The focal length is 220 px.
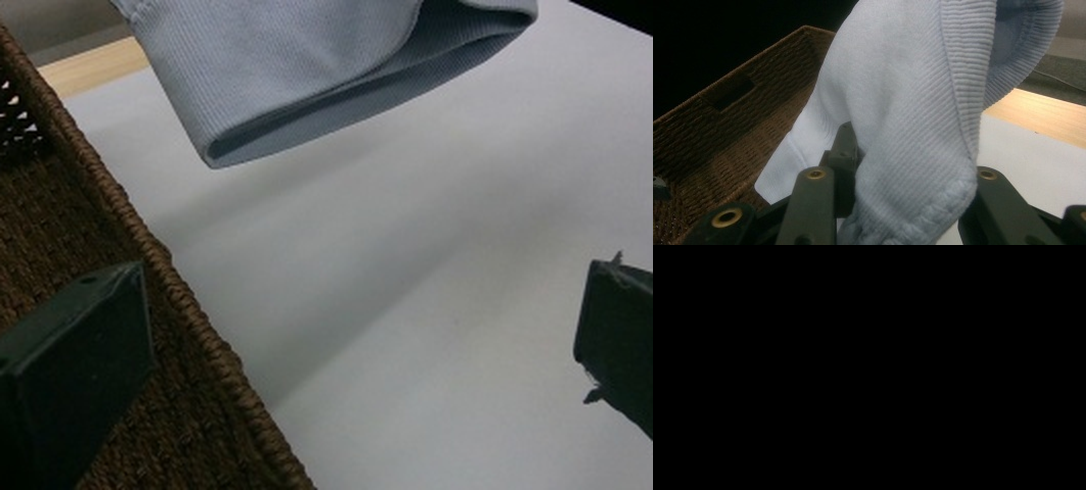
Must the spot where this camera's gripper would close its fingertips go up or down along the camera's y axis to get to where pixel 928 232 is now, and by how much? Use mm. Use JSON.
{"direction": "down", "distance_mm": 24}

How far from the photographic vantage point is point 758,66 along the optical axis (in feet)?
1.370

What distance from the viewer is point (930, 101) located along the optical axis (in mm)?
63

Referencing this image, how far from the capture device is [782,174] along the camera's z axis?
16.9 cm

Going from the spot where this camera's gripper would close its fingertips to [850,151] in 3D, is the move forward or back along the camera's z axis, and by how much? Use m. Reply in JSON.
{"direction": "back", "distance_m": 0.029}

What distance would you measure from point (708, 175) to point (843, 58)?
43.4 centimetres

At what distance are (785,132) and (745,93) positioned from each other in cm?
10.6

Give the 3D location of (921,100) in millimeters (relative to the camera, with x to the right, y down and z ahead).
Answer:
(15, -6, 64)

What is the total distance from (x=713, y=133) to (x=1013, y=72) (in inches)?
18.71

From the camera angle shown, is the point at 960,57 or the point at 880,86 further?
the point at 880,86

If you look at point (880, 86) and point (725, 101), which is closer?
point (880, 86)

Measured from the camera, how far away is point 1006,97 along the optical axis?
1.277 feet

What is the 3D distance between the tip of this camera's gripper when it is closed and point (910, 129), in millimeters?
48

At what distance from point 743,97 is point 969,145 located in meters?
0.453

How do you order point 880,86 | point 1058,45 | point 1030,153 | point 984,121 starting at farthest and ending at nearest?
1. point 1058,45
2. point 984,121
3. point 1030,153
4. point 880,86

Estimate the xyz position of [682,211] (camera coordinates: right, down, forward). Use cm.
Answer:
(-30.0, 14.2, 35.4)

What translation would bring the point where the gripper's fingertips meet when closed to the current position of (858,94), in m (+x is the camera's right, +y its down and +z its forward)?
(-0.013, -0.018, -0.019)

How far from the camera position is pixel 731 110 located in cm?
41.6

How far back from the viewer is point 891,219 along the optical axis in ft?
0.215

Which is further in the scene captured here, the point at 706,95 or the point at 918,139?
the point at 706,95

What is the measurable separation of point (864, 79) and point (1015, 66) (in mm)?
63

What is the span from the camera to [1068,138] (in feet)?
1.028

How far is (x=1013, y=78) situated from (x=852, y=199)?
0.083 meters

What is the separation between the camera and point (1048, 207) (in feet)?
0.810

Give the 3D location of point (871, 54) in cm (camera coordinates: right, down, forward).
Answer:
(0.1, -2.7, 8.9)

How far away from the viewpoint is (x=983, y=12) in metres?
0.060

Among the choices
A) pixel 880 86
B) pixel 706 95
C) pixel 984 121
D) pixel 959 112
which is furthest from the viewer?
pixel 706 95
